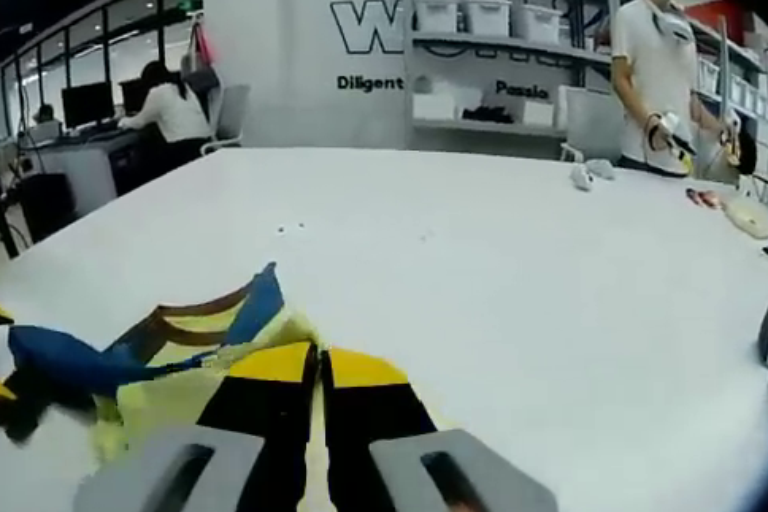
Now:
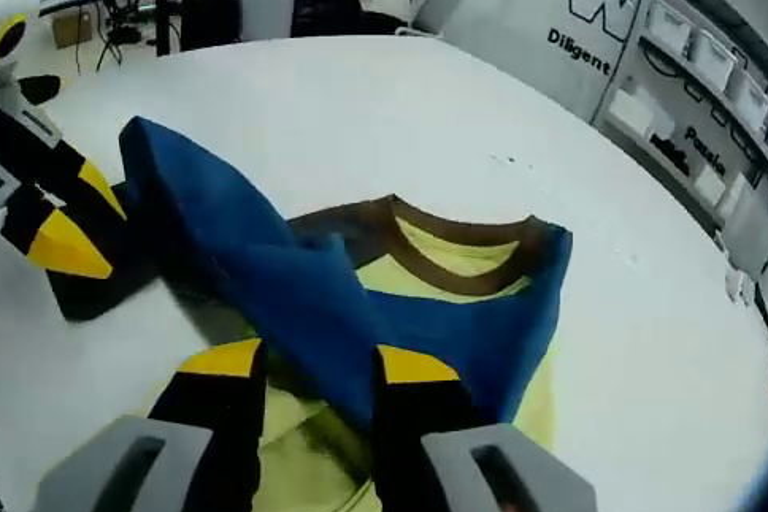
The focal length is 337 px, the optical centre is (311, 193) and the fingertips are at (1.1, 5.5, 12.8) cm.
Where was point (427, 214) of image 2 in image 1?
[186, 306]
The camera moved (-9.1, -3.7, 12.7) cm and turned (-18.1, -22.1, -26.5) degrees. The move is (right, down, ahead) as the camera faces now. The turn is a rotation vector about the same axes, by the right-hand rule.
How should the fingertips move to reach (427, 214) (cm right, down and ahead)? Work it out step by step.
Match in image 1: (186, 306)
Lens distortion: too large to triangulate
Depth ≈ 26.5 cm
Right of the camera ≈ 9.5 cm
Down from the camera ≈ 1.8 cm
Offset = (right, down, depth) - fingertips = (9.5, 1.8, 26.5) - (1.1, 5.5, 12.8) = (8.4, -3.7, 13.7) cm
Between the fingers? no
